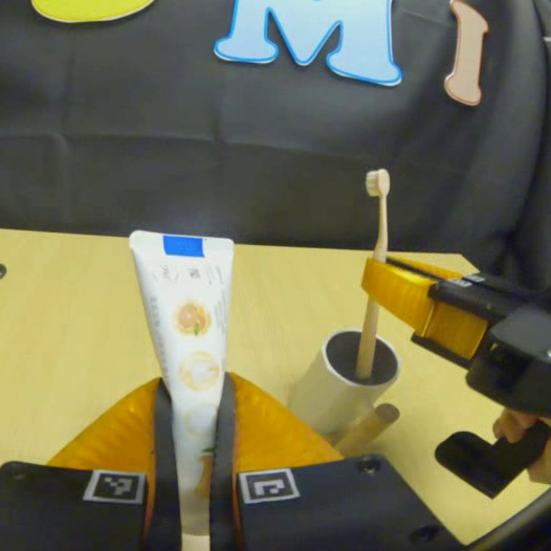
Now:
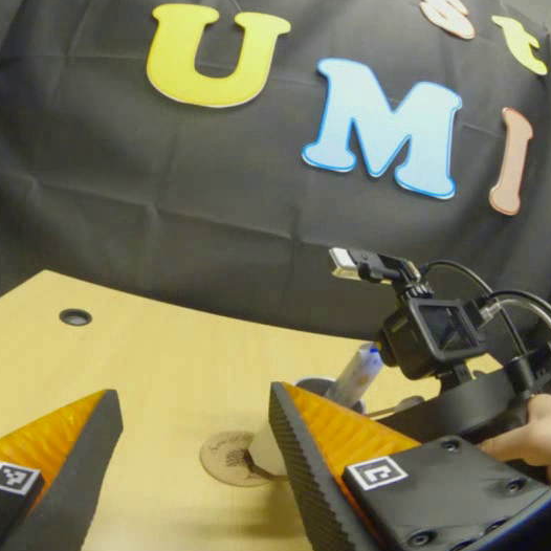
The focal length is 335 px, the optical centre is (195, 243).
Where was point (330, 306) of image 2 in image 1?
[274, 213]
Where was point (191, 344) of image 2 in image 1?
[115, 277]
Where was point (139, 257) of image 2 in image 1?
[58, 191]
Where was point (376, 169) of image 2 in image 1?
[304, 57]
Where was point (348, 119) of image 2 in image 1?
[263, 10]
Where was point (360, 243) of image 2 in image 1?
[296, 138]
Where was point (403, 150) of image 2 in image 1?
[334, 36]
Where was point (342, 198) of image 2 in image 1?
[267, 92]
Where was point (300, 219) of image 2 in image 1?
[221, 119]
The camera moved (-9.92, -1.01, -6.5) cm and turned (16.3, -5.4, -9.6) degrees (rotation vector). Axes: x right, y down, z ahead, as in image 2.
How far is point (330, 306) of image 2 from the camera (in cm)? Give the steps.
Same point in image 1: (274, 213)
Lens distortion: too large to triangulate
Depth by eye ~ 81.2 cm
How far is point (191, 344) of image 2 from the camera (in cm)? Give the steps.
Same point in image 1: (115, 277)
Lens distortion: too large to triangulate
Depth by eye ~ 59.7 cm
